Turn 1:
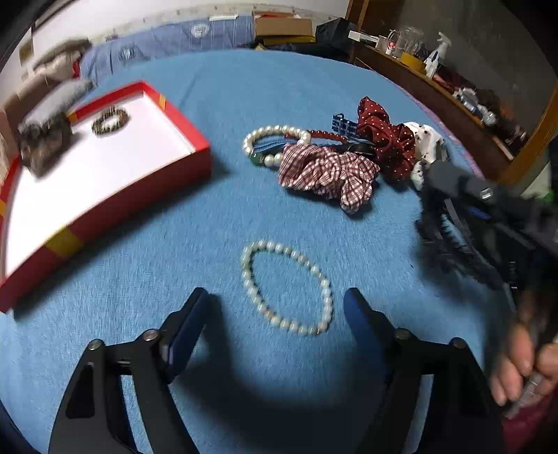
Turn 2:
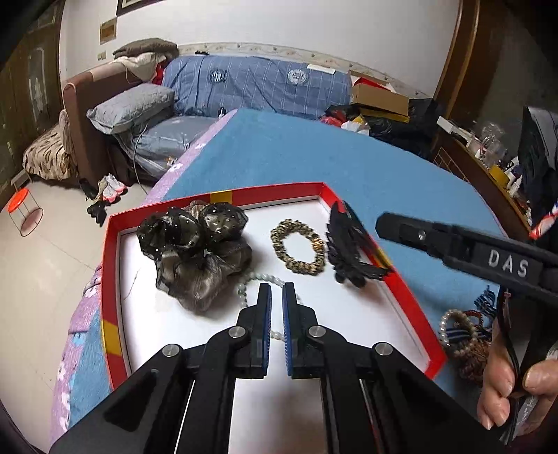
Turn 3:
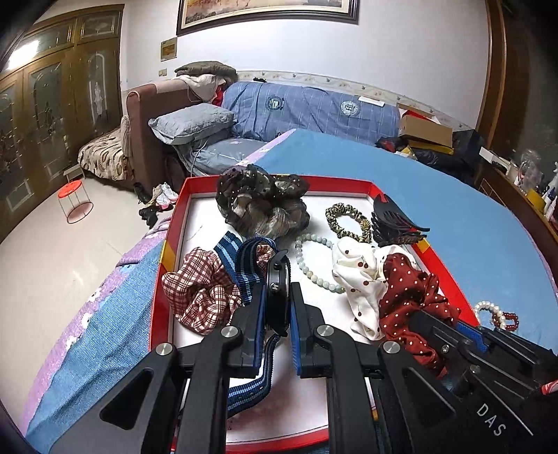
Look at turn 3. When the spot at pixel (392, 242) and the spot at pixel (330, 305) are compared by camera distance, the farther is the spot at pixel (392, 242).
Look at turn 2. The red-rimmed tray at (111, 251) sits 6.2 in from the camera.
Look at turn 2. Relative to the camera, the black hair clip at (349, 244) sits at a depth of 7.7 in.
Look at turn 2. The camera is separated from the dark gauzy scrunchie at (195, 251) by 5.9 in.
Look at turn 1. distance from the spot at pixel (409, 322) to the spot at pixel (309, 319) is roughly 3.1 in
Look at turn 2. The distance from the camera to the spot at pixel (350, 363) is 2.4 in.
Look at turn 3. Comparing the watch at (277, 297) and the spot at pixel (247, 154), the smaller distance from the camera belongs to the watch at (277, 297).
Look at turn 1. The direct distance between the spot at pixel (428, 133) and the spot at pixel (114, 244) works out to 11.5 in.
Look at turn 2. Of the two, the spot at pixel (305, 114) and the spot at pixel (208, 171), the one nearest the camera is the spot at pixel (208, 171).
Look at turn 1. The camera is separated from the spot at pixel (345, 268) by 5.6 in.
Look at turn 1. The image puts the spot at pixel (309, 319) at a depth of 4.8 in.
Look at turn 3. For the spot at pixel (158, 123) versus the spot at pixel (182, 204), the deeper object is the spot at pixel (158, 123).
